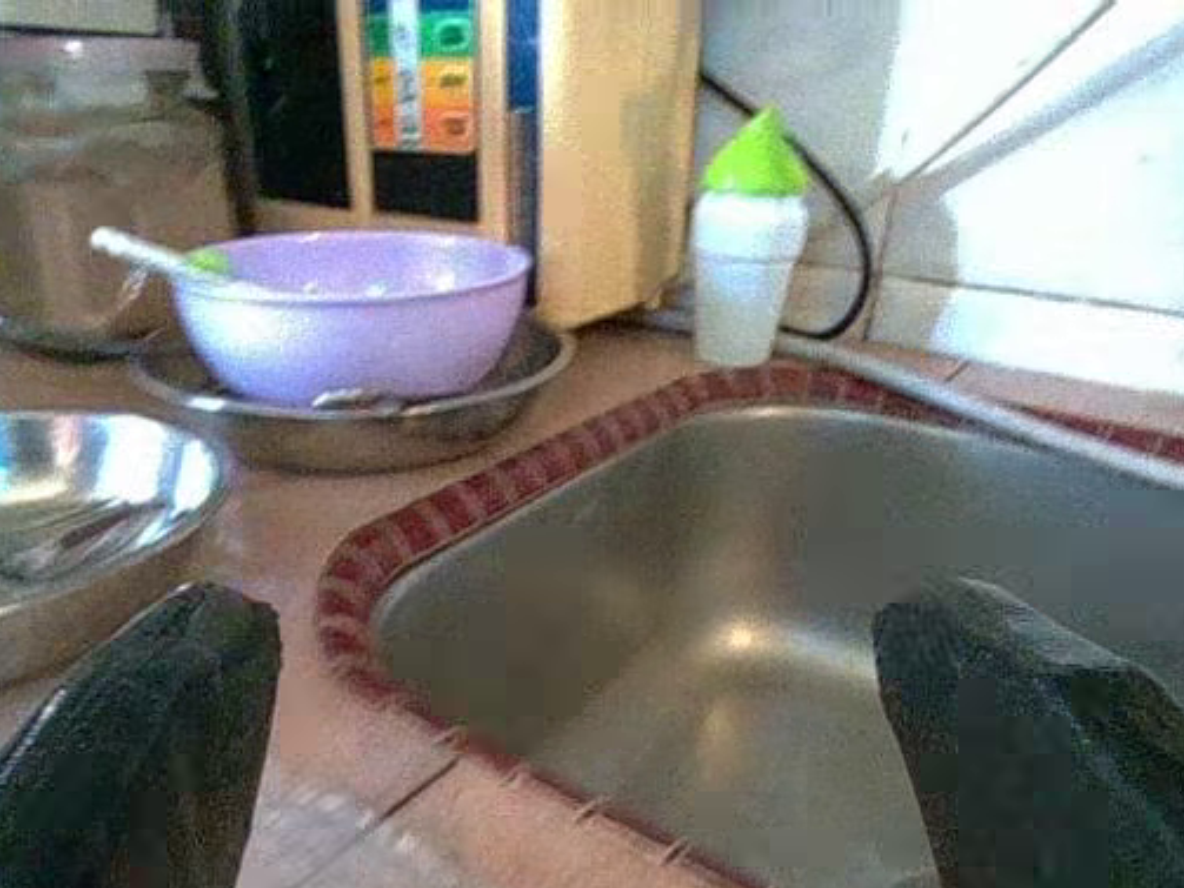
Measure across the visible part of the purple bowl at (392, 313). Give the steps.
Physical size ≈ 12.7 cm
Opposite edges: (183, 325), (522, 306)
Size in pixels = √((522 − 183)² + (325 − 306)²) = 340 px
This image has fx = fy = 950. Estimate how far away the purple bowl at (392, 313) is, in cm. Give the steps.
Distance from the camera = focal length × physical size / size in pixels = 950 × 12.7 / 340 = 35.5 cm
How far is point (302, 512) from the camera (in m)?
0.318
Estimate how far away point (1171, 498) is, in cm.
37.3
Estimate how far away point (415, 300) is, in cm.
32.6
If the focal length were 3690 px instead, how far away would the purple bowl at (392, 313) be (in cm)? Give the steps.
Distance from the camera = focal length × physical size / size in pixels = 3690 × 12.7 / 340 = 137.8 cm
